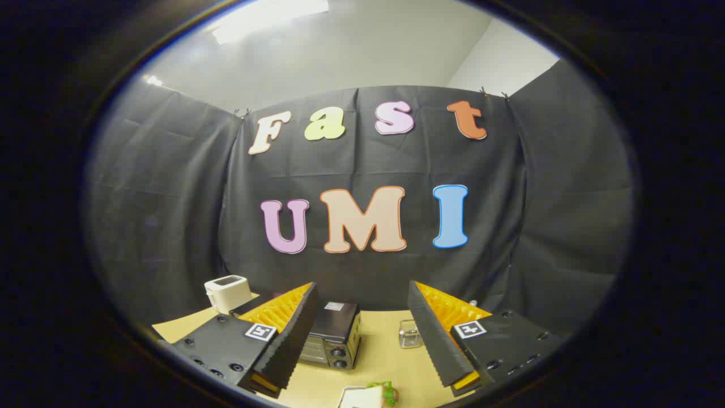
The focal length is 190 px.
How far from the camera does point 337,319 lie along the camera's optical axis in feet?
1.38

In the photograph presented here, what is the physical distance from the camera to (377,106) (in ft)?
2.66

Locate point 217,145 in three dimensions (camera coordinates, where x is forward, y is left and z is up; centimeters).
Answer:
(84.0, 98.1, 49.7)

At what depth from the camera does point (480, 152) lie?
71.5 centimetres

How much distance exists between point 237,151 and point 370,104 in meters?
0.91

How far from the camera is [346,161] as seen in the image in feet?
2.65

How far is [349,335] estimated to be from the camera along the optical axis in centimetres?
34.5

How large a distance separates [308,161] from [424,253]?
2.377 feet

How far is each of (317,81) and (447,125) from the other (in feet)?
2.84

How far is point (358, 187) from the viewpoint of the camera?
2.598 ft

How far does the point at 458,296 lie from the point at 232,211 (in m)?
1.36

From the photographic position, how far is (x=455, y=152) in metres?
0.74

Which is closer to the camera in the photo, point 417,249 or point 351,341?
point 351,341

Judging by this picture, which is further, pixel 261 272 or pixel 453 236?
pixel 261 272

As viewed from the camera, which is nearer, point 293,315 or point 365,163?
point 293,315

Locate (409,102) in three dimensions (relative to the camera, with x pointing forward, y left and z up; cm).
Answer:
(78.7, -21.8, 64.4)

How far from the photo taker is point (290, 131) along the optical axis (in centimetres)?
89.0
